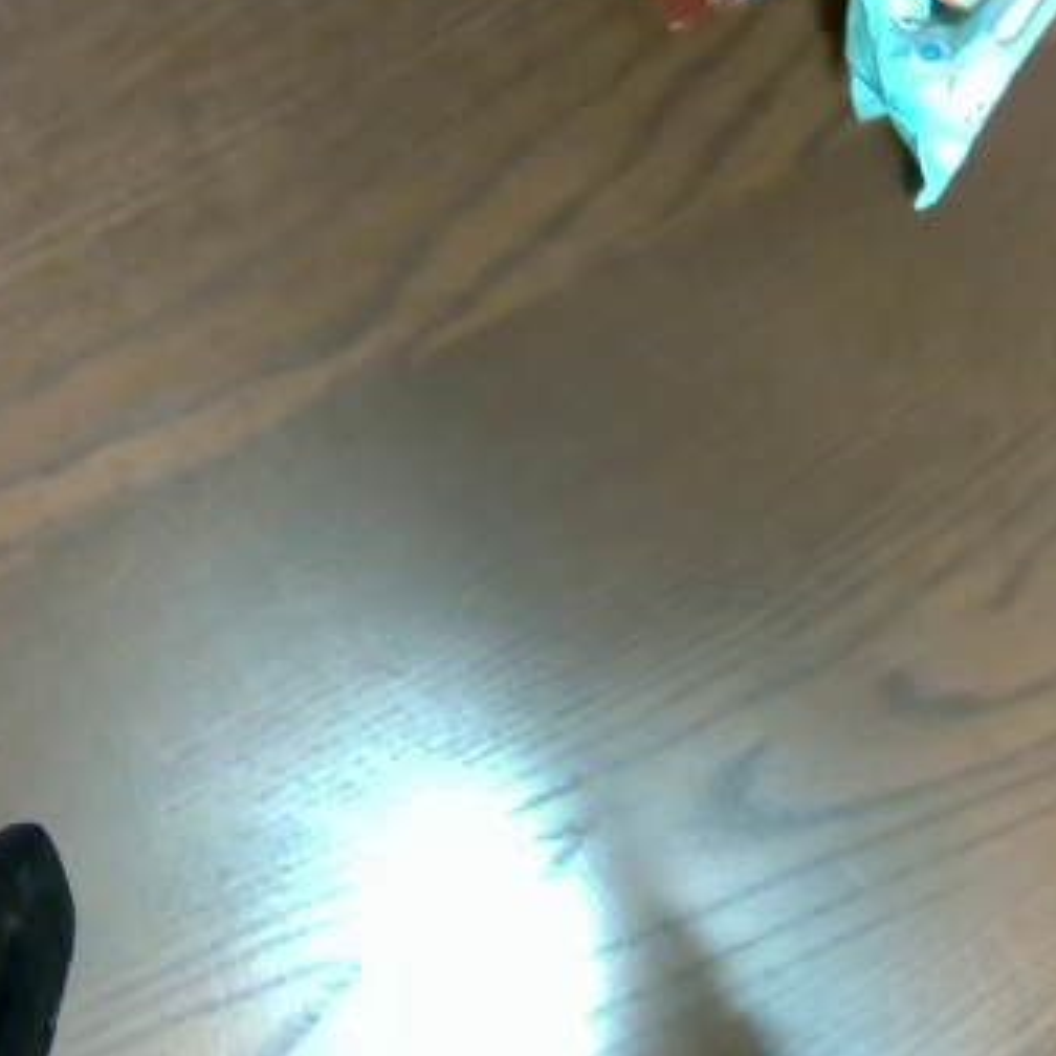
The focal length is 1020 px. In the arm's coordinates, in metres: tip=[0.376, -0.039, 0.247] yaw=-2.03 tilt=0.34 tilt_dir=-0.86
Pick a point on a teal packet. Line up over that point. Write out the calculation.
Teal packet: pixel (935, 55)
Where the gripper would land: (454, 529)
Gap right in the picture: about 0.142 m
Gap up in the picture: about 0.148 m
Picture right, in the arm's axes = (cos(yaw), sin(yaw)) = (cos(-2.03), sin(-2.03)) = (-0.443, -0.896)
Picture up, in the arm's axes = (-sin(yaw), cos(yaw)) = (0.896, -0.443)
Move = gap right * picture right + gap up * picture up = 0.142 * (-0.443, -0.896) + 0.148 * (0.896, -0.443) = (0.070, -0.193) m
Target = tip + move = (0.376, -0.039) + (0.070, -0.193) = (0.446, -0.232) m
Length of the move = sqrt(0.070^2 + (-0.193)^2) = 0.205 m
Lined up before the move (within 0.02 m)? 0.205 >= 0.02, so no
